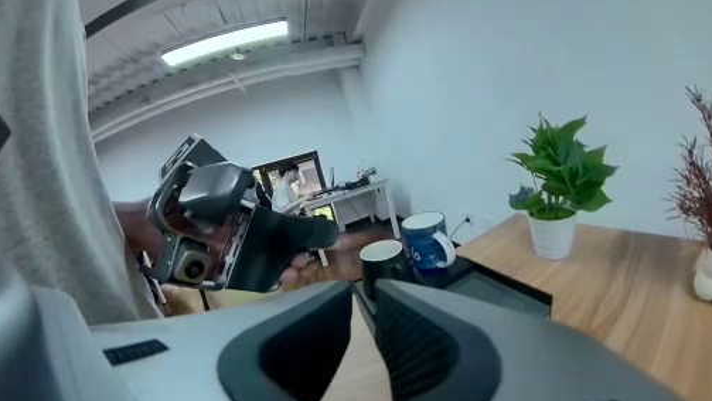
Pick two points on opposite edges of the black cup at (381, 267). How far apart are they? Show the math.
Actual span: about 7.6 cm
Opposite edges: (362, 276), (407, 257)
Apparent span = sqrt((407 - 362)^2 + (276 - 257)^2) = 49 px
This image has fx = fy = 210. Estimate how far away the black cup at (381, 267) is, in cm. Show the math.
Distance = focal length * actual span / apparent span = 210 * 7.6 / 49 = 32.6 cm
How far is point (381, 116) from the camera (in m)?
2.71
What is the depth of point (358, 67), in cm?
303.5
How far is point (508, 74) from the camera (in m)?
0.94
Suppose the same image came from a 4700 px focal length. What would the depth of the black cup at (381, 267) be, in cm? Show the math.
Distance = focal length * actual span / apparent span = 4700 * 7.6 / 49 = 729.0 cm
